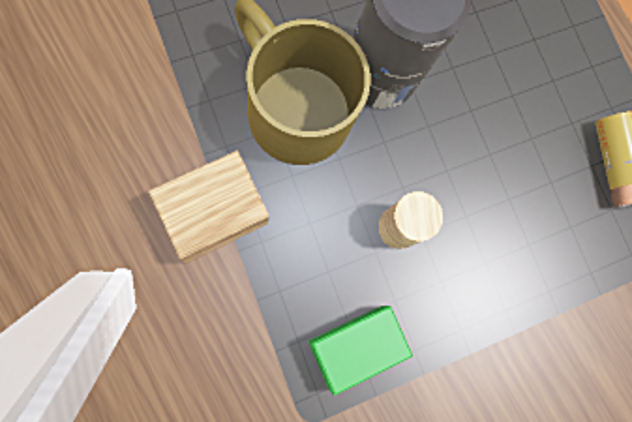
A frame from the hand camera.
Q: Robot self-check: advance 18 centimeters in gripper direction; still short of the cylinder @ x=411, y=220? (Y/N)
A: Y
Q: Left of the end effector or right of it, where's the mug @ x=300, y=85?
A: left
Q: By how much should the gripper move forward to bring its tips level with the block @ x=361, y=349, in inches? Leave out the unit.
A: 11
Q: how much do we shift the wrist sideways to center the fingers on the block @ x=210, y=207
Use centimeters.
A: left: 11
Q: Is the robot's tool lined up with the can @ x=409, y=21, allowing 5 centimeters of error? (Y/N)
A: Y
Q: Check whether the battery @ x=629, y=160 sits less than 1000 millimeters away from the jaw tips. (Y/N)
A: Y
